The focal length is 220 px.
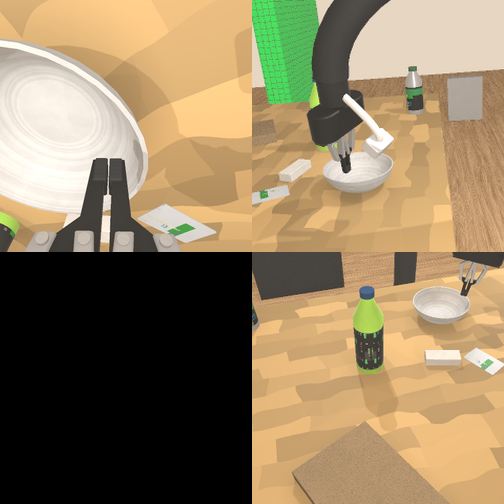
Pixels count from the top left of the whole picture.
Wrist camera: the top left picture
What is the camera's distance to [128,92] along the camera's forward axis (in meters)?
0.16

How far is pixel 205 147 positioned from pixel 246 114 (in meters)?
0.04

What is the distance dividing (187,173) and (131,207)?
0.09 m

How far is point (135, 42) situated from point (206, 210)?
205 mm

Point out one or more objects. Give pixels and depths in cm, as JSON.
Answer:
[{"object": "bowl", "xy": [36, 123], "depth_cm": 18.9}, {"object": "card", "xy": [176, 223], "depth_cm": 27.7}]

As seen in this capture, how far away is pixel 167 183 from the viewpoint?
227 mm

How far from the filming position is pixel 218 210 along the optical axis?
9.72 inches

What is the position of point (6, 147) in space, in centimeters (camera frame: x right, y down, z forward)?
(-11.0, 2.0, 19.3)

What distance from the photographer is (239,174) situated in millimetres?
204

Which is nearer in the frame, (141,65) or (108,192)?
(141,65)

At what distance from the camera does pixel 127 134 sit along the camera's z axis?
6.21 inches

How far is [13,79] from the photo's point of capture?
15.9 cm

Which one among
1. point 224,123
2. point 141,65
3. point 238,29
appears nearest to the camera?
point 238,29

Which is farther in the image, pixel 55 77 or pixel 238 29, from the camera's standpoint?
pixel 55 77

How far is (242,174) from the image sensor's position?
0.20 meters

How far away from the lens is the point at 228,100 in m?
0.16

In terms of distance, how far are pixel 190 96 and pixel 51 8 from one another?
0.355 ft

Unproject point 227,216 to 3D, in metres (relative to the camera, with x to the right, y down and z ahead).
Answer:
(0.114, 0.103, 0.252)
